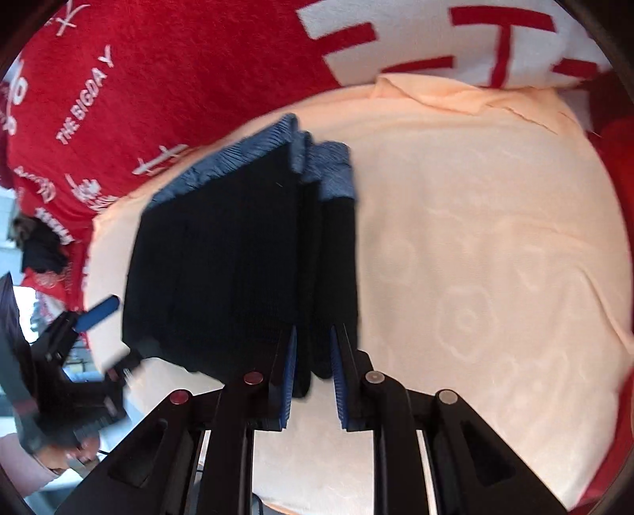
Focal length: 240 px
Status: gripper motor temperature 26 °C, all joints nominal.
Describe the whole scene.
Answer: A black gripper with two jaws points at a folded dark cloth item with a blue-grey patterned edge. It rests on a pale peach fabric surface, with red fabric bearing white lettering around it. At the left, part of another black device and a person's hand are visible.
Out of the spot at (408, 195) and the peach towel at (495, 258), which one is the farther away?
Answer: The spot at (408, 195).
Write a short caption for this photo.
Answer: Gripper reaching for folded dark fabric
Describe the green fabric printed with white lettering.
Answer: The fabric with white lettering is red, not green.
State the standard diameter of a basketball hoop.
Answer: A standard basketball hoop is 18 inches (about 46 cm) in diameter.
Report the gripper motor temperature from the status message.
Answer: 26 °C
